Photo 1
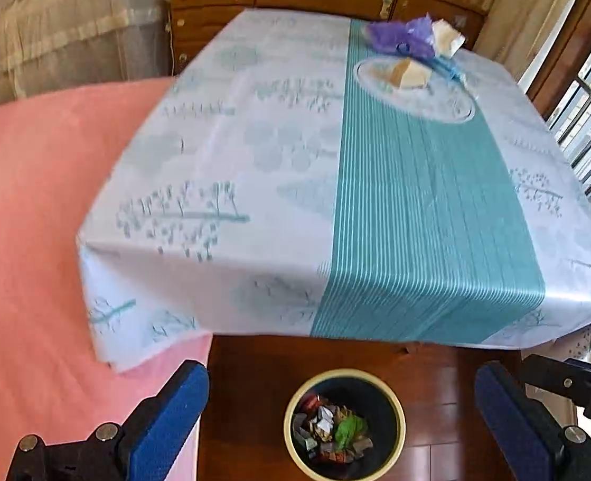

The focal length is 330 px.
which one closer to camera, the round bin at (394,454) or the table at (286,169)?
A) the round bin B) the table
B

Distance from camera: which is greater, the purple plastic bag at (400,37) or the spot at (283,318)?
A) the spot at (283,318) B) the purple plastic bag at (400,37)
B

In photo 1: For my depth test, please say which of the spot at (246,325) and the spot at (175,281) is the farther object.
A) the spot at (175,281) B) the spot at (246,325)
B

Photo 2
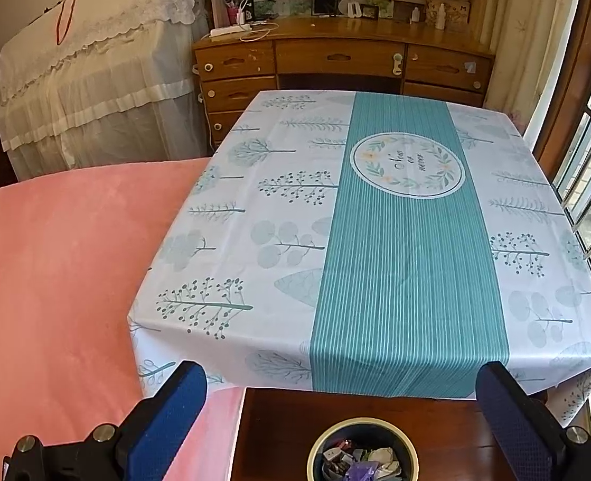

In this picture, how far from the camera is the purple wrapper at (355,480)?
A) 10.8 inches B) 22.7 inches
B

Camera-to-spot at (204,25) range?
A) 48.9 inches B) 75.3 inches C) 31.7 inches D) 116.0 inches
A

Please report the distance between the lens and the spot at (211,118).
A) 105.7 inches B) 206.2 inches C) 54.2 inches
C

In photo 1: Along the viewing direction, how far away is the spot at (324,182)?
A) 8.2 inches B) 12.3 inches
B

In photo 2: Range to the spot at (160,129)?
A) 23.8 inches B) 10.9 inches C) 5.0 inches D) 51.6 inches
D

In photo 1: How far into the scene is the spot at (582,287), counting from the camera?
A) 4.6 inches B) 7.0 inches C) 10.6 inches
C

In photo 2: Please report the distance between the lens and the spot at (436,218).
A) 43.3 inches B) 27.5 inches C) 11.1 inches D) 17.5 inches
D

